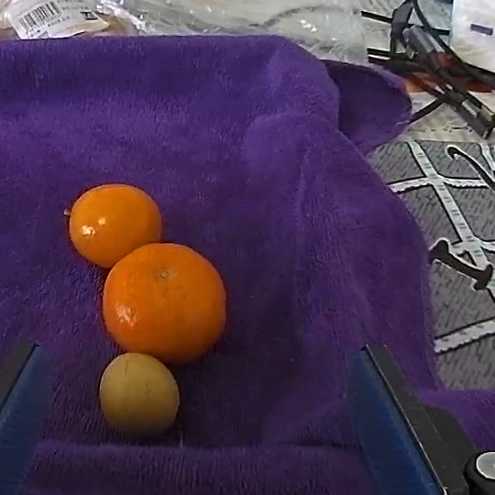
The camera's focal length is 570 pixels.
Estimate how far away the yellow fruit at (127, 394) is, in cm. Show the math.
Actual span ≈ 2.3 cm
Edges: (98, 394), (179, 394)
Span in pixels = 179 − 98 = 81 px
Distance from the camera = focal length × actual span ÷ span in pixels = 570 × 2.3 ÷ 81 = 16.2 cm
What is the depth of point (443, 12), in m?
0.395
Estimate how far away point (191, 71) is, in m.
0.271
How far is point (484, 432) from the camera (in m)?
0.119
